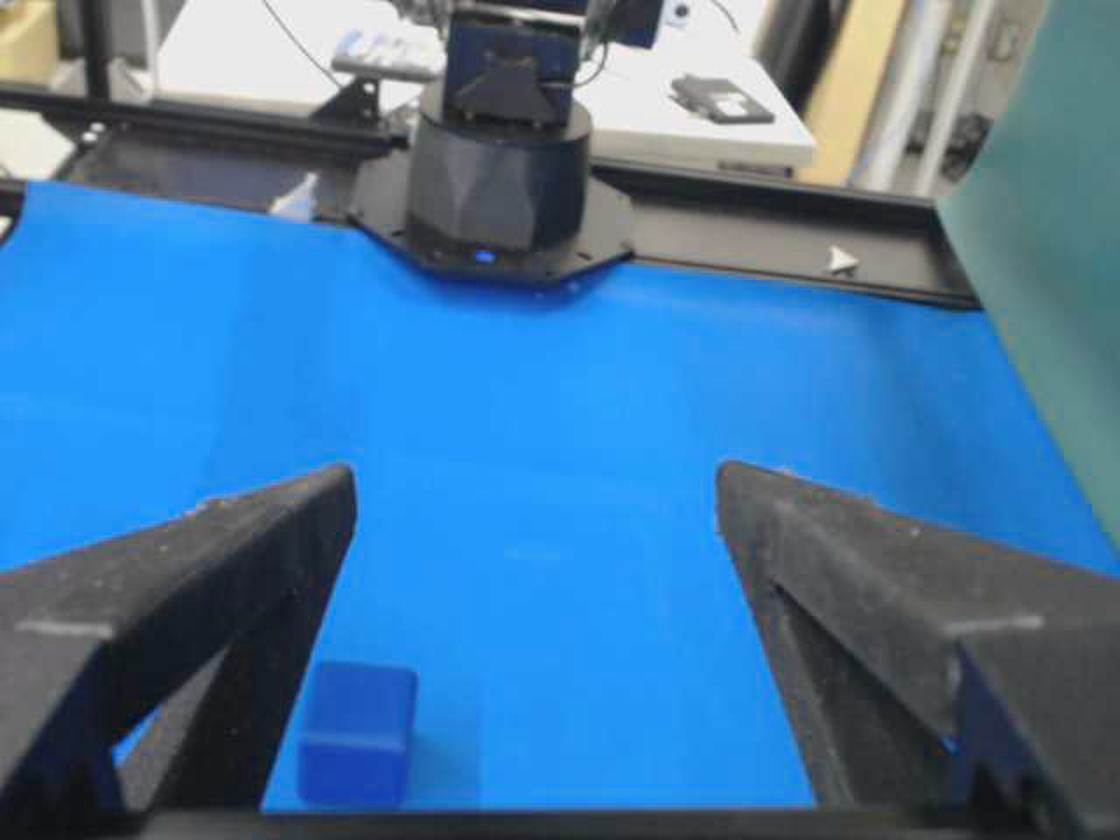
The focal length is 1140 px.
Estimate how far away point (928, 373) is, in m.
0.743
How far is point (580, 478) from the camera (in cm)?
60.7
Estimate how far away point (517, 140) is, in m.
0.731
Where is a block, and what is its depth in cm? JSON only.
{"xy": [357, 732], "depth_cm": 40.2}
